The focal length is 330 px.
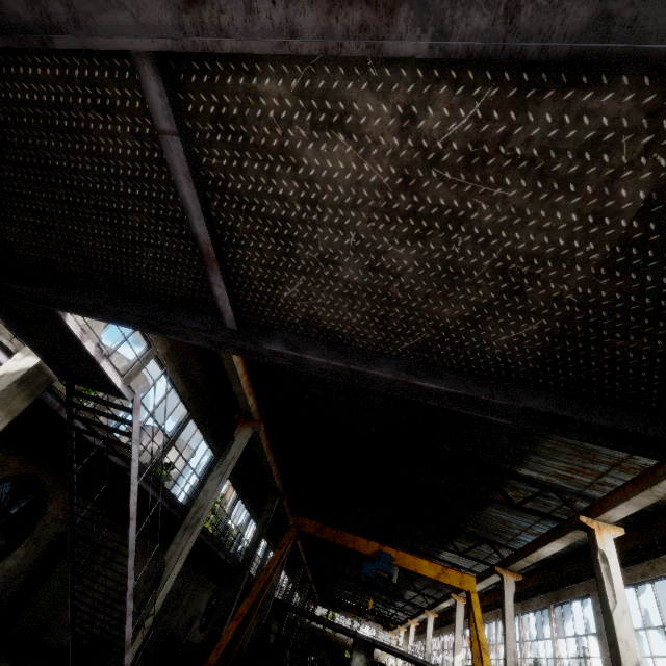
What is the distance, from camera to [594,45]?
1.04 m

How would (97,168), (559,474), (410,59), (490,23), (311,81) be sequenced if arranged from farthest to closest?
(559,474) > (97,168) > (311,81) > (410,59) > (490,23)

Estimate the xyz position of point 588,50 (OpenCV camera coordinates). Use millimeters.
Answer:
(796, -880, 1037)

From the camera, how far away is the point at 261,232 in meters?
2.11

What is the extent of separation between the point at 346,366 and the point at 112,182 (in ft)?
6.62

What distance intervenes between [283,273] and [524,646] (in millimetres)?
27358

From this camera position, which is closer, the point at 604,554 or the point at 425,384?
the point at 425,384

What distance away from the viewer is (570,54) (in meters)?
1.05

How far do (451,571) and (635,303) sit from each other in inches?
754

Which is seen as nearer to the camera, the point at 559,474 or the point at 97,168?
the point at 97,168

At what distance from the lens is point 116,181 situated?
2.19 m

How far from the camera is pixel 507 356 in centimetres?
219

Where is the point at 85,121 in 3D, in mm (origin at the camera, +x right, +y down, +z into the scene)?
(-1446, -1239, 1948)

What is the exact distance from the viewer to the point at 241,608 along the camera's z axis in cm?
1448

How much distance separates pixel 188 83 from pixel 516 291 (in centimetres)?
201

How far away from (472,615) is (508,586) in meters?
2.35

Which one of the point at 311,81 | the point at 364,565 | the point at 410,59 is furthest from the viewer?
the point at 364,565

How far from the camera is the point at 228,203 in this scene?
6.68 feet

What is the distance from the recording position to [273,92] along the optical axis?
5.06 ft

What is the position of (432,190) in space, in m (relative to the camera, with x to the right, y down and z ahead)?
(0.49, -0.69, 1.63)

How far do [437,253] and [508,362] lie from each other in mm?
952

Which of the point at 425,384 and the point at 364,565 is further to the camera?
the point at 364,565

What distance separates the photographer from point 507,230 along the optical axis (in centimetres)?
165
